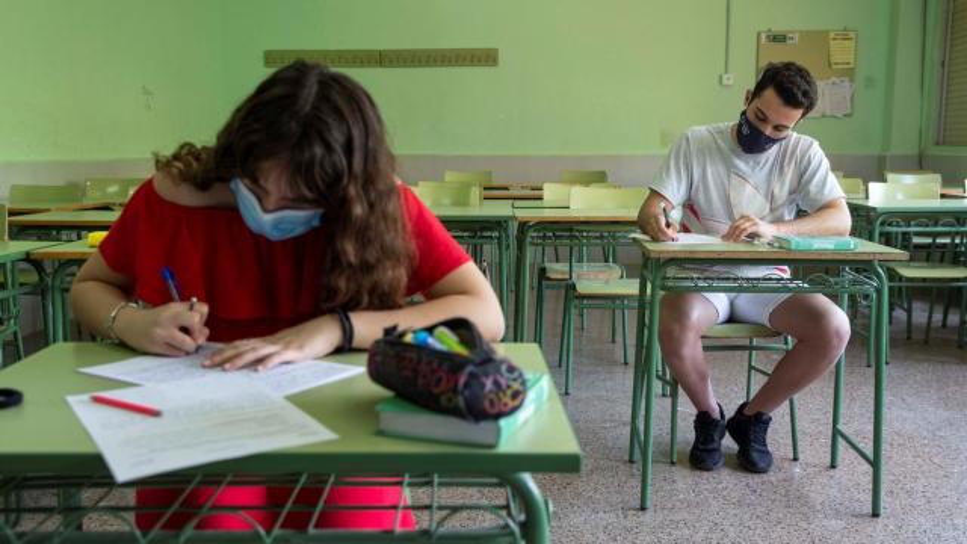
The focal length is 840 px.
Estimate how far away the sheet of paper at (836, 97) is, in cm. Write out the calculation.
Opposite edges: (834, 77), (834, 117)
True size across the view ≈ 31.8 cm
Size in the image = 117 − 77 = 40 px
Distance from the camera = focal length × true size ÷ size in the image = 840 × 31.8 ÷ 40 = 667.8 cm
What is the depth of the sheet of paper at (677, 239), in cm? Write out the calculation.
Opposite edges: (631, 238), (719, 238)
True size across the view ≈ 25.0 cm
Size in the image = 719 − 631 = 88 px
Distance from the camera = focal length × true size ÷ size in the image = 840 × 25.0 ÷ 88 = 238.6 cm
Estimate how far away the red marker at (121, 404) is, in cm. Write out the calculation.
Opposite edges: (90, 397), (161, 414)
True size across the view ≈ 8.0 cm
Size in the image = √((161 − 90)² + (414 − 397)²) = 73 px
Distance from the camera = focal length × true size ÷ size in the image = 840 × 8.0 ÷ 73 = 92.1 cm
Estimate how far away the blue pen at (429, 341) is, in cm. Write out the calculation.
Opposite edges: (411, 338), (447, 347)
True size across the view ≈ 3.9 cm
Size in the image = √((447 − 411)² + (347 − 338)²) = 37 px
Distance from the camera = focal length × true size ÷ size in the image = 840 × 3.9 ÷ 37 = 88.5 cm
